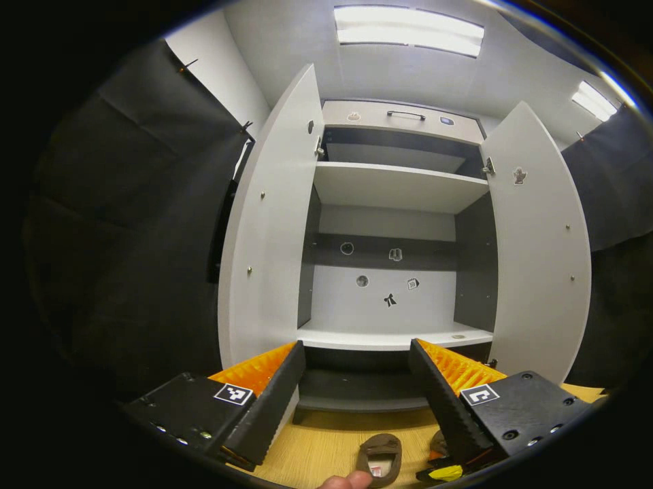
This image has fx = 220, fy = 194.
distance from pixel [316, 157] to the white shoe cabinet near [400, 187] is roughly 24.5 cm
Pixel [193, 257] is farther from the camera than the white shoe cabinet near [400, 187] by 29.5 cm.
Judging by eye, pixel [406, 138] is 56.2 cm from the camera.
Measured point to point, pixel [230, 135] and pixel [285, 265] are 118.3 cm apart.
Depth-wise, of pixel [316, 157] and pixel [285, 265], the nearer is pixel [285, 265].
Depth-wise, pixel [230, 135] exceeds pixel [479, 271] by 58.0 cm.
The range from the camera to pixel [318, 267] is 69.1 cm.
